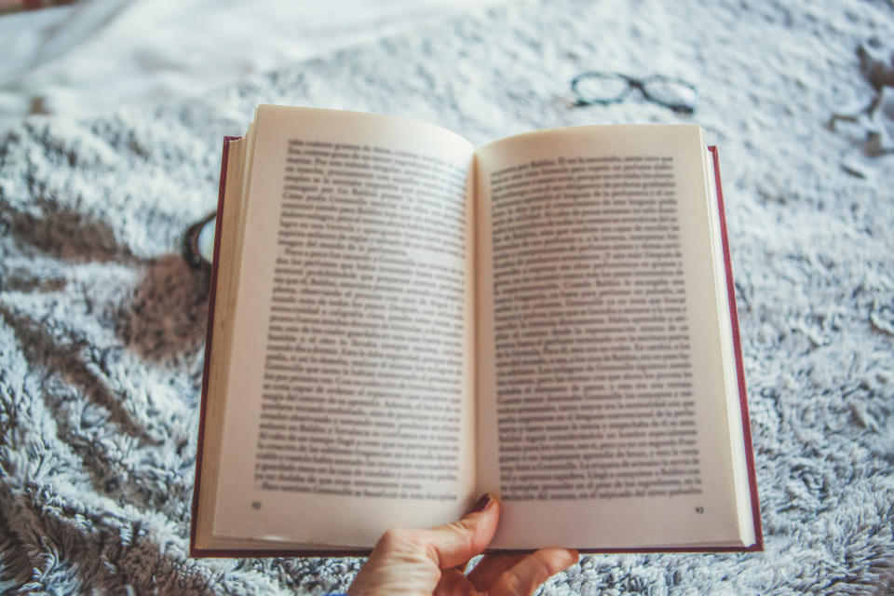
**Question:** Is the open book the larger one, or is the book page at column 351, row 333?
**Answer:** The open book, I'd say.

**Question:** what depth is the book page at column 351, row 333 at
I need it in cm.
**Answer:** It's roughly 41.7 centimetres from the lens.

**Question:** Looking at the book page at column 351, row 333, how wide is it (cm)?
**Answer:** Maybe 12.8 centimetres.

